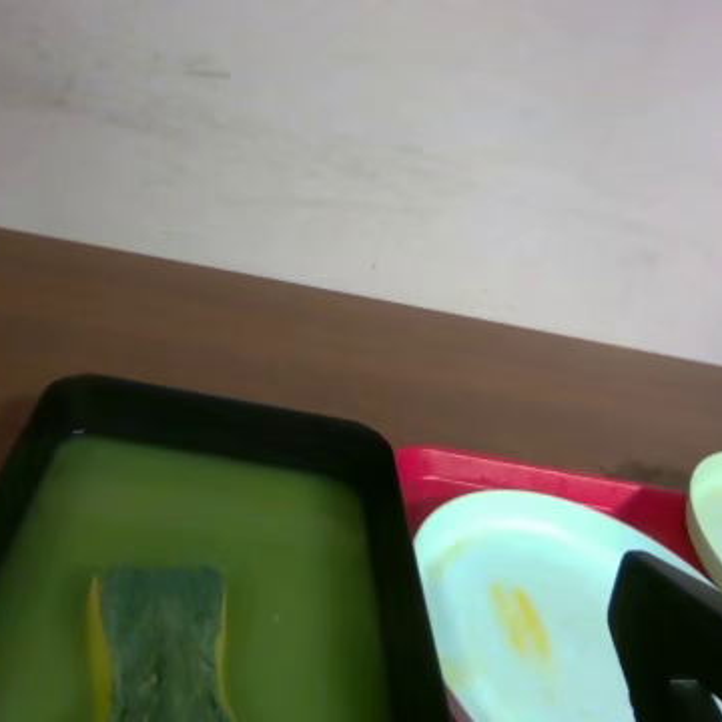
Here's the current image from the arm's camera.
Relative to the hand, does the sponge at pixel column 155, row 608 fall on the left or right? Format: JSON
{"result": "left"}
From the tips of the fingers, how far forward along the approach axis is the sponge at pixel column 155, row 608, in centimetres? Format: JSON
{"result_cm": 11.8}
